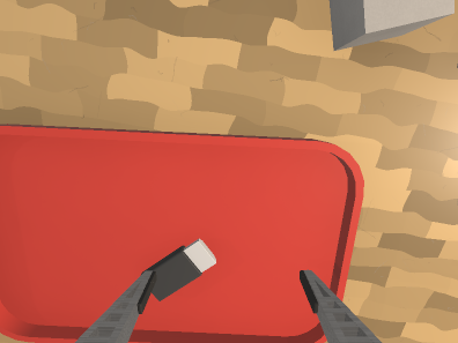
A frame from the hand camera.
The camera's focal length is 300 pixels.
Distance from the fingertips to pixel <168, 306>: 8.4cm.
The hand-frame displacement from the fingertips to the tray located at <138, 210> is 6.2cm to the left, 2.3cm up and 4.4cm forward.
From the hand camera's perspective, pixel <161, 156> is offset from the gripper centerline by 6.0cm up.
